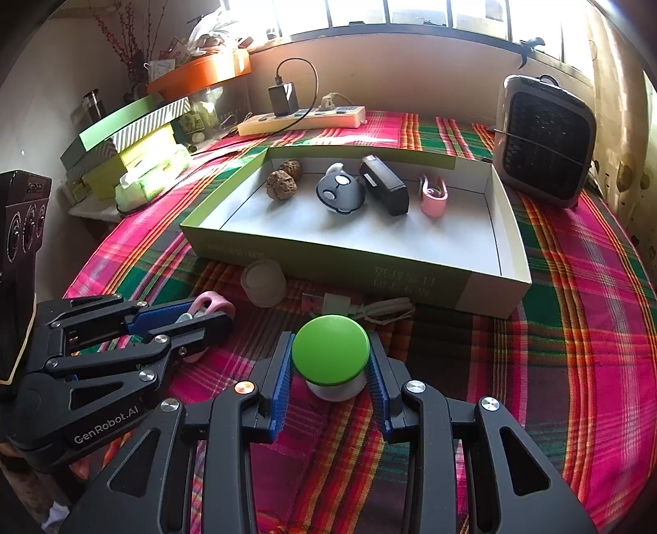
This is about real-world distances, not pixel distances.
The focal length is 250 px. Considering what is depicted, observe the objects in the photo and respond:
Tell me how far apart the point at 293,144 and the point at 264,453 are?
1.258 feet

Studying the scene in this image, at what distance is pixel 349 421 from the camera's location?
10.7 cm

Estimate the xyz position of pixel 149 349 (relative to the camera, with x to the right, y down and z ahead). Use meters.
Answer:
(-0.080, 0.033, 0.090)

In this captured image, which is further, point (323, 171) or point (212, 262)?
point (323, 171)

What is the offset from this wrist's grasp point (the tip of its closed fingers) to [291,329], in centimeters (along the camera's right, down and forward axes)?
(-2.2, -0.5, 1.6)

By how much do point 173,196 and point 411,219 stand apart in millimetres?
320

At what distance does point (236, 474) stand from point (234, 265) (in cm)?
16.1

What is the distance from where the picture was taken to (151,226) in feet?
0.86

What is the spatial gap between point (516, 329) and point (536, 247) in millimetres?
92

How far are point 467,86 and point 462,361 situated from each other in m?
0.57

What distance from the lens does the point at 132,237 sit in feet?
0.84

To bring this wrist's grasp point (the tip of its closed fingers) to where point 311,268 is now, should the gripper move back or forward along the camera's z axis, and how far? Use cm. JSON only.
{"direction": "forward", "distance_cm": 2.4}

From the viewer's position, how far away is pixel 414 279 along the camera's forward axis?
128mm

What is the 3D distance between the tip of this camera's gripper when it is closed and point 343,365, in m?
0.03

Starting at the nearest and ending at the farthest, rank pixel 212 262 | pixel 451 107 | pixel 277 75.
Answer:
pixel 212 262 → pixel 277 75 → pixel 451 107

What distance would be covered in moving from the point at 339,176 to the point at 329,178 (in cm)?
1.3

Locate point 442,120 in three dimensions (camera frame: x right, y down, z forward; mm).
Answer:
(230, -307, 392)

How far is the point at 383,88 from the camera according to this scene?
45.2cm

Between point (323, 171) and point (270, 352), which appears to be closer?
point (270, 352)

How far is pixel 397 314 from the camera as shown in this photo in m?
0.14

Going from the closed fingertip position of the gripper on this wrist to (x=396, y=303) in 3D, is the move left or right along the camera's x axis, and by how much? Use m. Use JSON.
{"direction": "right", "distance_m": 0.036}

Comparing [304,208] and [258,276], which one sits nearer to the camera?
[258,276]

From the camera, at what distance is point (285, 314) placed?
5.98 inches

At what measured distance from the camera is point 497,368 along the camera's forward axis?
0.356 ft

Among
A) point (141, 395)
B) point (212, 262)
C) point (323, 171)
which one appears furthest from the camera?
point (323, 171)

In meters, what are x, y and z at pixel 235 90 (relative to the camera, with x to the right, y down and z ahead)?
(-0.234, -0.478, 0.494)

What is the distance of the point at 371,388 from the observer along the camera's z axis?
91 mm
